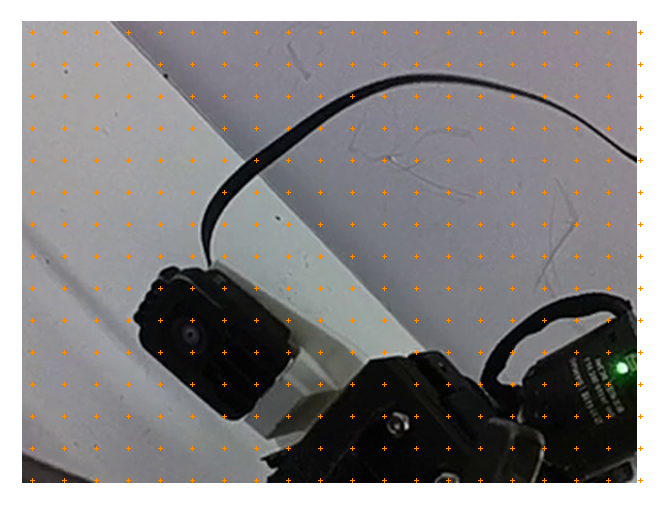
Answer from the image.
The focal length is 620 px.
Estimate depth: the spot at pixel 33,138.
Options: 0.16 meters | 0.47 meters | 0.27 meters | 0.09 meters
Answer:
0.47 meters
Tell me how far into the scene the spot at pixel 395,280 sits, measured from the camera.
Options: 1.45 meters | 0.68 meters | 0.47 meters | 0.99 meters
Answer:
0.68 meters
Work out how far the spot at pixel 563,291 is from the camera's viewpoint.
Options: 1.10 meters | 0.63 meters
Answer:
0.63 meters
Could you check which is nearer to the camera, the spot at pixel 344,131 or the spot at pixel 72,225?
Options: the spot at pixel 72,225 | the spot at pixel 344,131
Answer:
the spot at pixel 72,225
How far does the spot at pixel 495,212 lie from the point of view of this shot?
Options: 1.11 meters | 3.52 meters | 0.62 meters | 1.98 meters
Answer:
0.62 meters
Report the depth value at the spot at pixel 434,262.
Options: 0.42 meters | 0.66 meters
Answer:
0.66 meters
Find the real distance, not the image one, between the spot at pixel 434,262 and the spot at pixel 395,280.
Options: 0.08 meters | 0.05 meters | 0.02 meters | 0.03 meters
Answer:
0.05 meters
